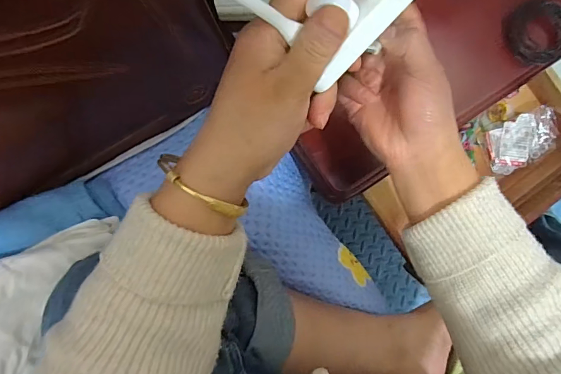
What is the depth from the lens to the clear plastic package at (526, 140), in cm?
67.6
